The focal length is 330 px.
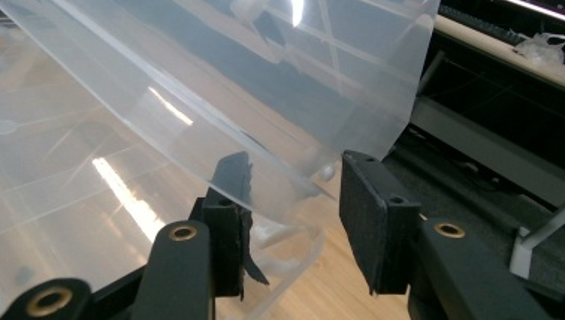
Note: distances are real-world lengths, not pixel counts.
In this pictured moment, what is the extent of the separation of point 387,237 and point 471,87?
5.916 ft

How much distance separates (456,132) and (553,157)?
0.397m

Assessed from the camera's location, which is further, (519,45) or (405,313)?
(519,45)

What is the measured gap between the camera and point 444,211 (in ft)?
5.041

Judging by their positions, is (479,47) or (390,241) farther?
(479,47)

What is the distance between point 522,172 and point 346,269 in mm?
1435

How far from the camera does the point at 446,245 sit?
66 mm

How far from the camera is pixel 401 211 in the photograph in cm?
7.3

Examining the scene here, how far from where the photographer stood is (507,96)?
60.58 inches

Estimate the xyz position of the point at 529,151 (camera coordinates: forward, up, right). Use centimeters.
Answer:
(138.7, 3.5, 102.7)

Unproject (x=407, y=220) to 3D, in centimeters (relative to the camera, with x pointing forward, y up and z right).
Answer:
(7.4, -1.3, 2.8)

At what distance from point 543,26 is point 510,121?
1.626ft

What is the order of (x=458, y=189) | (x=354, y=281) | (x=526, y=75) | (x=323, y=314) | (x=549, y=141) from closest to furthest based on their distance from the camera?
(x=323, y=314), (x=354, y=281), (x=526, y=75), (x=549, y=141), (x=458, y=189)

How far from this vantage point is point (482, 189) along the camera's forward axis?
5.837 ft

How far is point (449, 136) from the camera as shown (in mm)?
1539

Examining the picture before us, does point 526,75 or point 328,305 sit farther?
point 526,75

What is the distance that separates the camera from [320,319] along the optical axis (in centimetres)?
28.2

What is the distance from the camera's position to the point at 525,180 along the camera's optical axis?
1413 mm

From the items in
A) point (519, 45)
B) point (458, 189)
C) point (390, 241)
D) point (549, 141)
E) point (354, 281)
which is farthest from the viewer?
point (458, 189)

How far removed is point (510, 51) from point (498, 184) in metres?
1.004

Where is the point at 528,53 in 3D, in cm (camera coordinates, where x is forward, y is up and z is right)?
(98.4, 31.8, 72.9)

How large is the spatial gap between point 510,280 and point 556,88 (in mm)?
1028

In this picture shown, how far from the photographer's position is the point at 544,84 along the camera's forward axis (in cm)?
84.5
